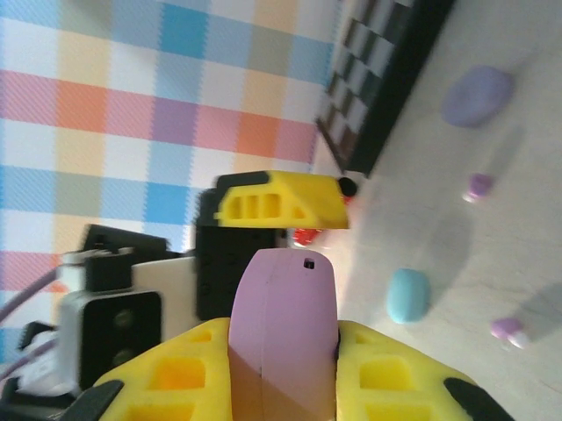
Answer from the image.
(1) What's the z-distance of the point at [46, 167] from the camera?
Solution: Roughly 67.3 centimetres
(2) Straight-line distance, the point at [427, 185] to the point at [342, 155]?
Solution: Roughly 15.2 centimetres
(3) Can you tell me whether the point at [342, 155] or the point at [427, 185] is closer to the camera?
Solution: The point at [427, 185]
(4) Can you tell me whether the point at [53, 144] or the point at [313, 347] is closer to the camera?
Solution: The point at [313, 347]
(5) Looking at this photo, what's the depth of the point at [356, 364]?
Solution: Roughly 6.8 centimetres
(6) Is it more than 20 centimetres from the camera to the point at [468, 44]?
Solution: Yep
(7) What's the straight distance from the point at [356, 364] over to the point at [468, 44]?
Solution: Roughly 38.3 centimetres
